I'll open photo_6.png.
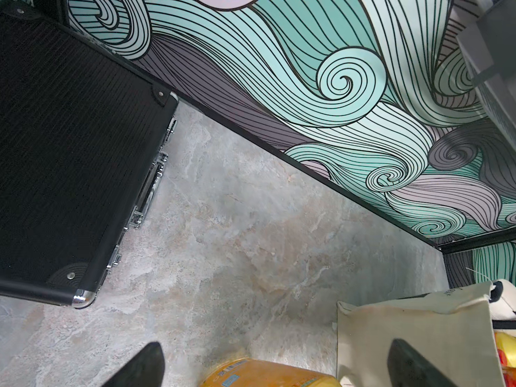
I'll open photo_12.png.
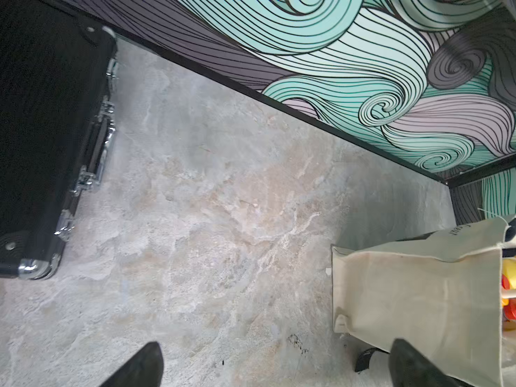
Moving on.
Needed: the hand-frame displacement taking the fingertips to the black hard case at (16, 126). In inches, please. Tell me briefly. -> Roughly 10.2 in left, 2.2 in up and 7.3 in forward.
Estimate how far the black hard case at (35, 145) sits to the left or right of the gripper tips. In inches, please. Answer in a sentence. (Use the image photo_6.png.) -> That's 10.0 in left.
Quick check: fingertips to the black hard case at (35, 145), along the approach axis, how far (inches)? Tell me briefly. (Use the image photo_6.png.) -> 7.5 in along the approach axis.
